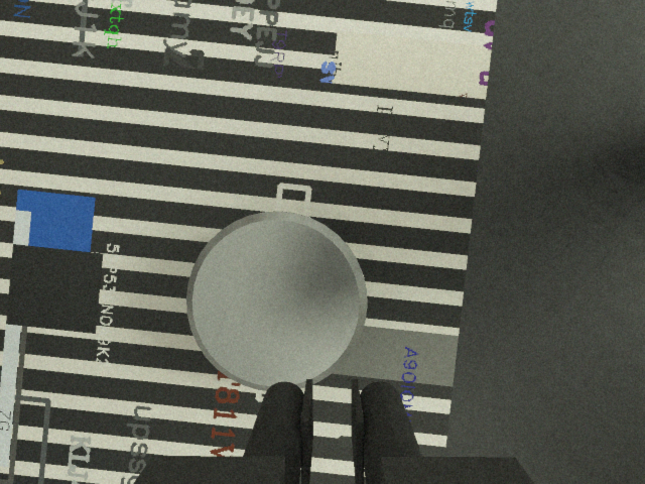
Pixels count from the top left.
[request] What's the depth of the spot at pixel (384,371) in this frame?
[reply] 0.231 metres
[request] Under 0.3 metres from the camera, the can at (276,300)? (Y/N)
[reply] Y
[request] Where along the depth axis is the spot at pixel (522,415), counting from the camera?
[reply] 0.231 metres
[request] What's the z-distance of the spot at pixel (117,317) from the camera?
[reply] 0.231 metres
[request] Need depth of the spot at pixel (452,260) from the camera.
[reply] 0.229 metres
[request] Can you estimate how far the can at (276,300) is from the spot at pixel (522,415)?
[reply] 0.151 metres
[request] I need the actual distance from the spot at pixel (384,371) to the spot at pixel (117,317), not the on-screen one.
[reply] 0.148 metres
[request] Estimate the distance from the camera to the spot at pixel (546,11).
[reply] 0.226 metres
